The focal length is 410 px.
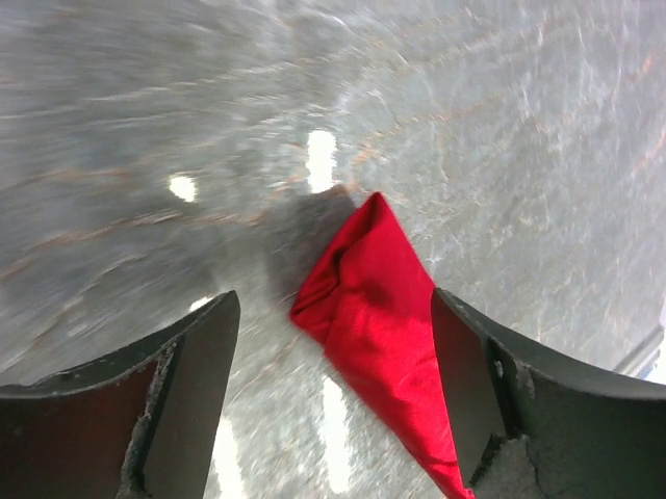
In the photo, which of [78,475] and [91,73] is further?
[91,73]

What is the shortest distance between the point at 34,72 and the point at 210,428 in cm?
11.1

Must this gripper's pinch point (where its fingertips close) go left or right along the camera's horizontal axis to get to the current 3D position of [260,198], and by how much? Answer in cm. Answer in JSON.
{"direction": "left", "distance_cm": 2.9}

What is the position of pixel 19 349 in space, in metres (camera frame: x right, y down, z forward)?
(-0.098, 0.030, 0.124)

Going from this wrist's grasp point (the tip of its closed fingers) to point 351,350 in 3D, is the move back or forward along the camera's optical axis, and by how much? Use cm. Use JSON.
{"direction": "forward", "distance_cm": 2.9}

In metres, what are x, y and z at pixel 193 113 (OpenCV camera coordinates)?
(-0.050, -0.047, 0.139)

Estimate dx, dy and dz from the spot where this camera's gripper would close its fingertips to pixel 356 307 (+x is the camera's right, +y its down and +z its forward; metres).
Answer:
(0.009, 0.005, 0.025)

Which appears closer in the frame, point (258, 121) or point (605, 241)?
point (258, 121)

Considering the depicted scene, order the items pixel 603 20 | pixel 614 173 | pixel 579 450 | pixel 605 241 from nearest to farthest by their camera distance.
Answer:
pixel 579 450 < pixel 603 20 < pixel 614 173 < pixel 605 241

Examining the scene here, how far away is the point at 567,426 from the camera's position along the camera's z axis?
6.1 cm

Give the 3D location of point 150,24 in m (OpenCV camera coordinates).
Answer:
(-0.058, -0.070, 0.125)

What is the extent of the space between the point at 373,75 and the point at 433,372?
0.463 ft

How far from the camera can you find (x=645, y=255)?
507mm

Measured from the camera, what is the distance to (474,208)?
25.3 centimetres

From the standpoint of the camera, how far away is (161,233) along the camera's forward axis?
0.142 meters

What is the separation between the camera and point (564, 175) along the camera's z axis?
0.318 meters

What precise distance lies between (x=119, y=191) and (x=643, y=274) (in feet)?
2.009

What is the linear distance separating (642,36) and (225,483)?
1.501 ft

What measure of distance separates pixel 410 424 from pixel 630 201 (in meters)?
0.376

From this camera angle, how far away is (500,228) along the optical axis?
0.278 meters

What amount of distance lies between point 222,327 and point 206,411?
0.025m

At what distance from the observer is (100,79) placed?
12.0cm

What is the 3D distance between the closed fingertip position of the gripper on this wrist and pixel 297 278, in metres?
0.037

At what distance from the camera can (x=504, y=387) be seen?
85 mm

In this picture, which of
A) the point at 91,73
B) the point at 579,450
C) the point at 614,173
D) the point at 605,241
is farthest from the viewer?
the point at 605,241

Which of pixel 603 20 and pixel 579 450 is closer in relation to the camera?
pixel 579 450

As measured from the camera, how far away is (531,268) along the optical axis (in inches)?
12.64
